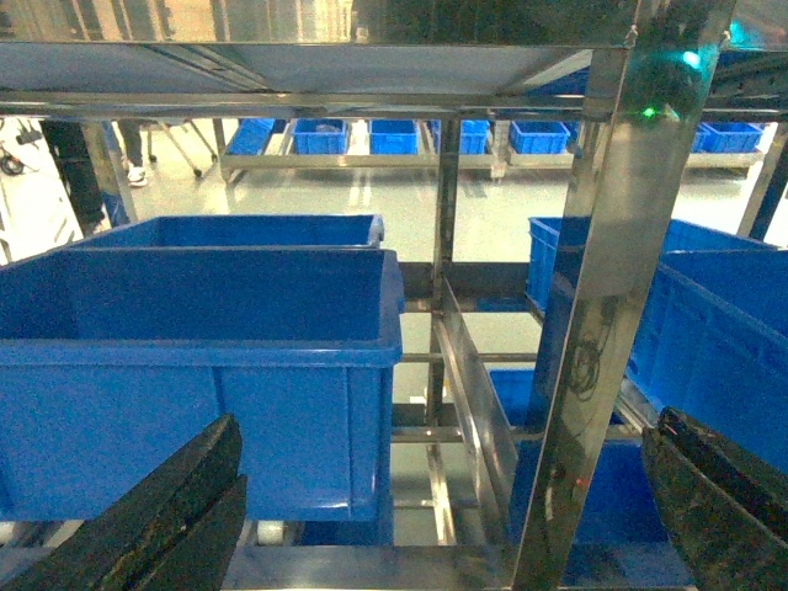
Input: From the fingertips, how far forward (along the gripper axis) is the crate at <198, 357>? I need it in centimeters. Reply in plain English.
Output: Approximately 21.2 cm.
